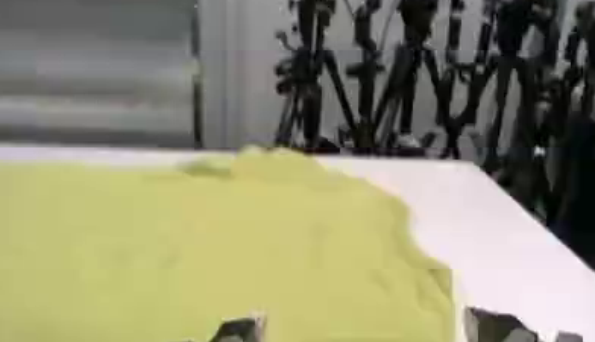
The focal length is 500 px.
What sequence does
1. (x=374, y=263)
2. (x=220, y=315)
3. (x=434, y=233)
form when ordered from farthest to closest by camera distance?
(x=434, y=233) → (x=374, y=263) → (x=220, y=315)

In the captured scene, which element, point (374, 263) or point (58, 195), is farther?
point (58, 195)

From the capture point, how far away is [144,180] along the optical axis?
0.504 m

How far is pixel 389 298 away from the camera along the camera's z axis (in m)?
0.337

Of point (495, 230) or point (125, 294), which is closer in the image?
point (125, 294)

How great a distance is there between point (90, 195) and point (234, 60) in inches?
48.42

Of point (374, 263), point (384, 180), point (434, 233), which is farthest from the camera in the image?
point (384, 180)

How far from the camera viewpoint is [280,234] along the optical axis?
0.414 m

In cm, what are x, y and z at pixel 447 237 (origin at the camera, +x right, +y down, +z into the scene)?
(13.0, 5.8, 42.2)

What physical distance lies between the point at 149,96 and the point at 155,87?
0.079 ft

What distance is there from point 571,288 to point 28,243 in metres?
0.407

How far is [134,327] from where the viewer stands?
303 mm

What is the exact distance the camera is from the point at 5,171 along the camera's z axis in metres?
0.507

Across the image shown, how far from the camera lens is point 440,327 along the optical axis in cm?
31.0

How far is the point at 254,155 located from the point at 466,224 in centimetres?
25.4

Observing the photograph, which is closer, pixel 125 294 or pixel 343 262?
pixel 125 294

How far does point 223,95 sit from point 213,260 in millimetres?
1334

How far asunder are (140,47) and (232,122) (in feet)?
1.174

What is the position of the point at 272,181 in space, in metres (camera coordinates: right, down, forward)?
(-0.024, 0.012, 0.516)

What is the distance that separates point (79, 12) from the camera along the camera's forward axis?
145.4 centimetres

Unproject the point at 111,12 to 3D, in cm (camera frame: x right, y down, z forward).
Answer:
(-49.2, -41.8, 145.7)

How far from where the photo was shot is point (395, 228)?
0.431 meters

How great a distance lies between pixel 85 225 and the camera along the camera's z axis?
41.5 centimetres
